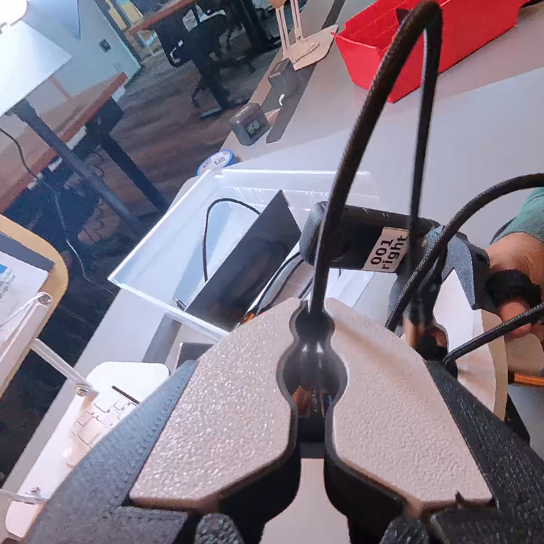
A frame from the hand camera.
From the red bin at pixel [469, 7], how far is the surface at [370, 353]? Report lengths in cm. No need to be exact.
79cm

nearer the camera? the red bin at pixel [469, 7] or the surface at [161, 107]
the red bin at pixel [469, 7]

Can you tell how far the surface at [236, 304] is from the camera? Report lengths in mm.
469mm

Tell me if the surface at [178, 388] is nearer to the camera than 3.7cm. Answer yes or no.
no

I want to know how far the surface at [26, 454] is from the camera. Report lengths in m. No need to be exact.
0.52m

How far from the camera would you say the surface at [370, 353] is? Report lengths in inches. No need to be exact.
4in

